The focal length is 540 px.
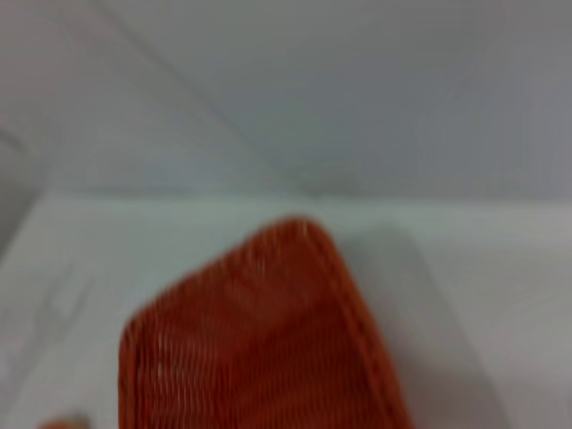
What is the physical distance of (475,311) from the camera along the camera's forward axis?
1.495 ft

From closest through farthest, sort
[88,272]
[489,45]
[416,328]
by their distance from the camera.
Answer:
[489,45] < [416,328] < [88,272]

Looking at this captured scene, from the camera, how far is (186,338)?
516 mm

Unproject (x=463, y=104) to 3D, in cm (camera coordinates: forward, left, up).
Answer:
(38.2, -12.0, 7.8)

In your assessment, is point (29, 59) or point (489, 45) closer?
point (489, 45)

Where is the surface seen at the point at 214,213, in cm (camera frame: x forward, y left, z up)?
(66.7, 9.5, 0.3)

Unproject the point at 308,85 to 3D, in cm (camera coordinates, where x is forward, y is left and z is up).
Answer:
(40.9, -1.3, 9.9)

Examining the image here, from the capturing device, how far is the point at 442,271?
0.49 meters

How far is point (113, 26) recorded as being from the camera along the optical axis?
41.1cm

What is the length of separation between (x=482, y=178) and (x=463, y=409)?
0.19m

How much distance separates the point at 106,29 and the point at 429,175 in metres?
0.29

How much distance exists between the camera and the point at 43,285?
761 millimetres

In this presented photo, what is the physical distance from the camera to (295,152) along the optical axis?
1.665 ft

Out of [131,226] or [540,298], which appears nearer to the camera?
[540,298]

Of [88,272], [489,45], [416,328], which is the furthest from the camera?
[88,272]

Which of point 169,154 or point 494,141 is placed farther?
point 169,154

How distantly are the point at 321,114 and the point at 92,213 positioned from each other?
1.606 feet

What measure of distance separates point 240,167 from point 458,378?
0.962 ft

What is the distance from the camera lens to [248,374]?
526mm

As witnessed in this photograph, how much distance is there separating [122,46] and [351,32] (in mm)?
191

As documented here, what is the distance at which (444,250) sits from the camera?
50.1 centimetres

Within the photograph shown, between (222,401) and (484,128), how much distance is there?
13.43 inches

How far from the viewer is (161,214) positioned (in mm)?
720
